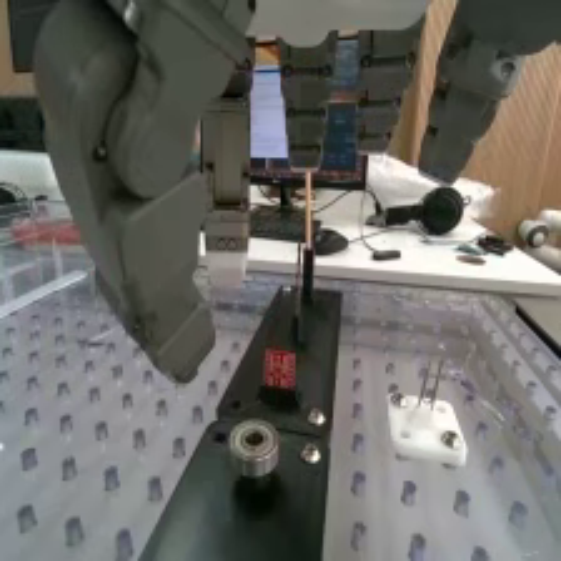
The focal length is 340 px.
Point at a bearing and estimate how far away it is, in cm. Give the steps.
Position in the image: (254, 449)
Endpoints: (231, 448), (276, 448)
Apparent size = 276 − 231 = 45 px
True size ≈ 2.0 cm
Depth = focal length × true size / apparent size = 340 × 2.0 / 45 = 15.1 cm
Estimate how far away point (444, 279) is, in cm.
65.5
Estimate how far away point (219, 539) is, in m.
0.14
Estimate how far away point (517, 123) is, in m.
2.15
